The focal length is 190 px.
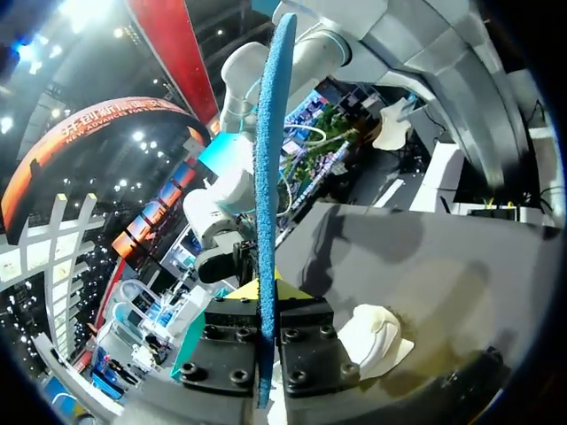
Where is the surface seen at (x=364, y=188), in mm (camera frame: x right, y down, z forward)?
(1157, -314, 2282)

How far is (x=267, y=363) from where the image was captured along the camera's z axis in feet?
0.233

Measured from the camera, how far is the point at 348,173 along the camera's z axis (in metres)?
3.091

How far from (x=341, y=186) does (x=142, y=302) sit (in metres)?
6.300

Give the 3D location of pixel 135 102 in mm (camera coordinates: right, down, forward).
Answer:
(-3338, -2596, 2910)

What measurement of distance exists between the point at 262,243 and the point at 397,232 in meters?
0.427

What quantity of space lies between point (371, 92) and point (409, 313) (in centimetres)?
226.3

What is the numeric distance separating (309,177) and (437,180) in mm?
1864

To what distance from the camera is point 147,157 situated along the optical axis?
4.818 meters

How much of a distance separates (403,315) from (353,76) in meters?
0.582

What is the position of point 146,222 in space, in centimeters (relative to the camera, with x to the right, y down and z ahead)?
(-472.7, 39.2, 561.8)

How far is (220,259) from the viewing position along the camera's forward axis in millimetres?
307

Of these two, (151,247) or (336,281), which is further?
(151,247)

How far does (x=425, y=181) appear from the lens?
0.650m

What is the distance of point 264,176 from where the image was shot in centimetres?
7.0

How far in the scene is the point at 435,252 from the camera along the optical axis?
0.250 m

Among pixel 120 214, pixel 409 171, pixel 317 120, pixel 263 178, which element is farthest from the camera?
pixel 120 214

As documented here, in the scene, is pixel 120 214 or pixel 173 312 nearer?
pixel 173 312

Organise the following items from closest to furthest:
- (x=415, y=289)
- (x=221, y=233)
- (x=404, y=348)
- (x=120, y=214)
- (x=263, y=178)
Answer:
(x=263, y=178)
(x=404, y=348)
(x=415, y=289)
(x=221, y=233)
(x=120, y=214)

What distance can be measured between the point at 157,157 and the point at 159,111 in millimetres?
1947

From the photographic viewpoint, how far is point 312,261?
0.635 meters

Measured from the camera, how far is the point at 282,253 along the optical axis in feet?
3.027
